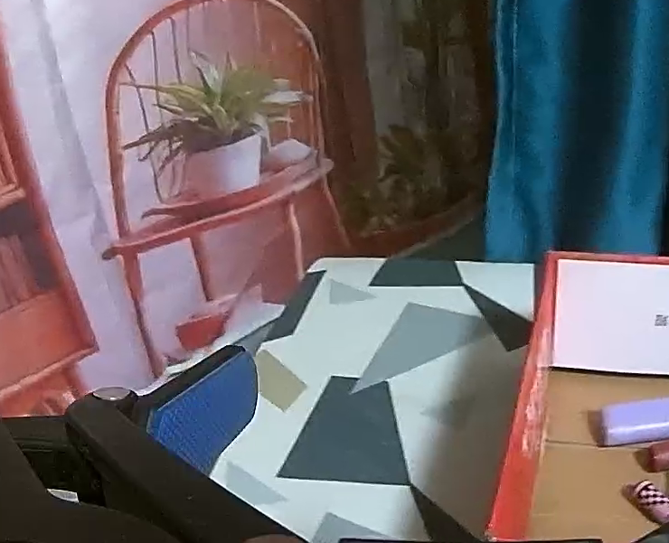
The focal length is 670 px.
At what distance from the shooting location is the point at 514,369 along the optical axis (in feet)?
1.953

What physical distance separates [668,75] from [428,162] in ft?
2.641

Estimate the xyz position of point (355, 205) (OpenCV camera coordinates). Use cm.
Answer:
(4.2, -13.1, 135.1)

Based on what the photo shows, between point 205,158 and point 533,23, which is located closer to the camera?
point 533,23

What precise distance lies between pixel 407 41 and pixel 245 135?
0.376 meters

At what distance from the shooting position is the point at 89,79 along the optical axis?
961 millimetres

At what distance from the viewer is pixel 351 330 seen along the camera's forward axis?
2.270ft

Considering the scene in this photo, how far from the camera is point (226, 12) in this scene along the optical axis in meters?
1.052

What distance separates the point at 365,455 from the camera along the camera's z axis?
53.4 centimetres

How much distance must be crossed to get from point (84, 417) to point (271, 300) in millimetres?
1216

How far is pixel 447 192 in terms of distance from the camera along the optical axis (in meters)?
1.440

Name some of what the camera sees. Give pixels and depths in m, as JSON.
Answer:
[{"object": "lilac case", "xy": [645, 420], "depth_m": 0.479}, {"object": "table", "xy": [388, 379], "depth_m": 0.615}, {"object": "red box", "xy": [519, 443], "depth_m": 0.411}]

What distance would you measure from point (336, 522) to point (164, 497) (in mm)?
434

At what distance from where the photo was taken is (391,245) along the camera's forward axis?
1.438 m

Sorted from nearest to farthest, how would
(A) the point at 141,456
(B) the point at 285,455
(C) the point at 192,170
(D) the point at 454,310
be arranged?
(A) the point at 141,456 → (B) the point at 285,455 → (D) the point at 454,310 → (C) the point at 192,170

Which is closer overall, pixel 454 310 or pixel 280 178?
pixel 454 310

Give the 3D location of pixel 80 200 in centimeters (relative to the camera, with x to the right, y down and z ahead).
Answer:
(-40.7, -10.1, 102.0)

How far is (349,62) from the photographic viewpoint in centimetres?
122.7
